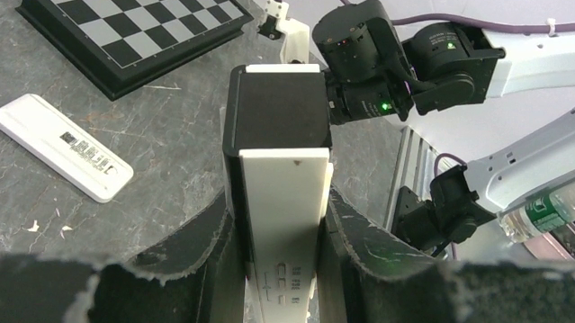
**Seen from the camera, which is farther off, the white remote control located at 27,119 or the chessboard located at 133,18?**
The chessboard lies farther out.

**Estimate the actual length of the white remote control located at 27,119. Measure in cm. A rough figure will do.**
Around 13 centimetres, longest side.

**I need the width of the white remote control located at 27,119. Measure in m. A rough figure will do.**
I'd estimate 0.04 metres.

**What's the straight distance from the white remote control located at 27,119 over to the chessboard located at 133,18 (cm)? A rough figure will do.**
~20 centimetres

